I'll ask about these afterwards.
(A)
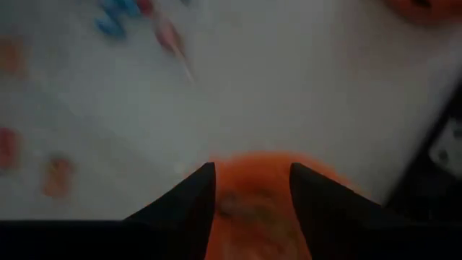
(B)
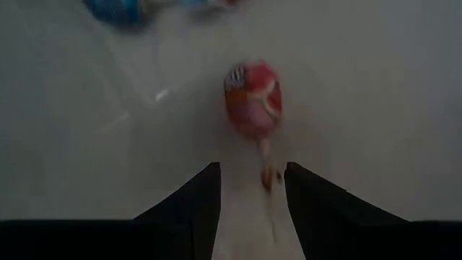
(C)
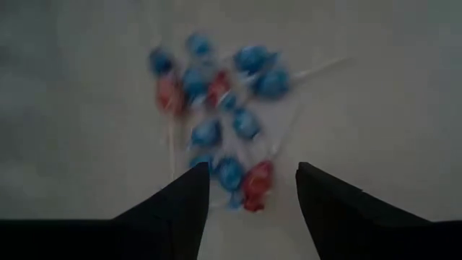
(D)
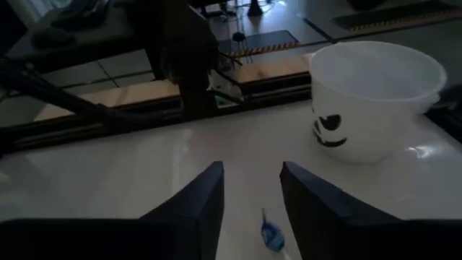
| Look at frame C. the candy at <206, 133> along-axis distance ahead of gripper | 3 inches |
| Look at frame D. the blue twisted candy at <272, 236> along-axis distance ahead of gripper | 4 inches |
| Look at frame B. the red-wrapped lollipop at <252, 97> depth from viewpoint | 4 inches |
